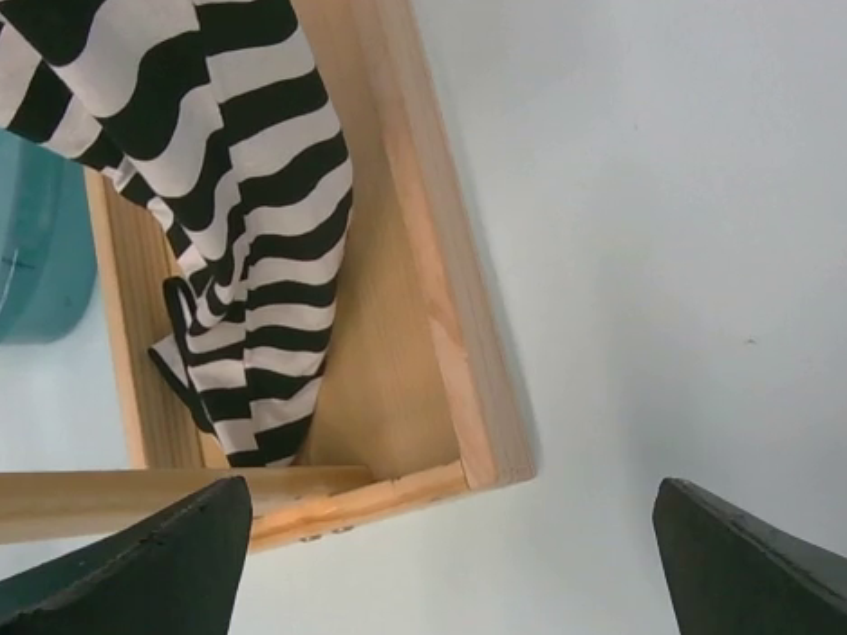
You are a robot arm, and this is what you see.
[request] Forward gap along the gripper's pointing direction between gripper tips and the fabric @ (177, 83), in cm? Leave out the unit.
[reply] 12.9
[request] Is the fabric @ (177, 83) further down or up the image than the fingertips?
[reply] up
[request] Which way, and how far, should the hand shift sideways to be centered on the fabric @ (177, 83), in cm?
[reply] 8.3 left
